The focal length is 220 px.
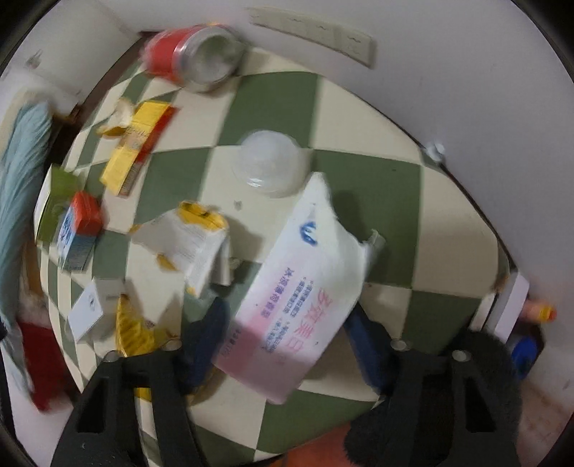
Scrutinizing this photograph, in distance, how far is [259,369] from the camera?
0.095m

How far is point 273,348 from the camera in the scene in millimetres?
95

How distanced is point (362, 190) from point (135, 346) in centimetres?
17.7

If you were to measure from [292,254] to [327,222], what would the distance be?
0.022 metres

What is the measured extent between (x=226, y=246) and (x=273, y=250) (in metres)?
0.042

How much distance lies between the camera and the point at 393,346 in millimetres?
76

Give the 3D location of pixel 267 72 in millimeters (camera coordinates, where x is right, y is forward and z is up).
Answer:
(-16, 158, 157)

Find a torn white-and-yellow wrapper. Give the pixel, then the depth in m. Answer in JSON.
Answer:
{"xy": [193, 240], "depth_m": 0.137}

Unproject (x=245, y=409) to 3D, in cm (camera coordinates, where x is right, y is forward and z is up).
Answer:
(-3.0, 13.2, -12.6)

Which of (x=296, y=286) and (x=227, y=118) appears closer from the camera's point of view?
(x=296, y=286)

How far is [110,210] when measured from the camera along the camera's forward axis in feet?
0.599

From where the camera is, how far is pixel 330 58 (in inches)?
16.58

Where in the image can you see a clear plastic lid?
(269, 165)

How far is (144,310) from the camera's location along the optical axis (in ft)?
0.522

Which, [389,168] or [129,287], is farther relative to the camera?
[129,287]

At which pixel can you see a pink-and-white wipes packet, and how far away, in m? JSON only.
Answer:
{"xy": [301, 287], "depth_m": 0.098}

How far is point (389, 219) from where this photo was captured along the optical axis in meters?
0.127

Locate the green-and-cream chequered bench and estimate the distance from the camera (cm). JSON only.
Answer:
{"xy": [387, 187], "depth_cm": 12.9}

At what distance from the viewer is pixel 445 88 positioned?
0.845ft

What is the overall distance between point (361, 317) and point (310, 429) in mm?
106

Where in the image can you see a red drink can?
(189, 54)

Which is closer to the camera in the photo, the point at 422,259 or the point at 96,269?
the point at 422,259
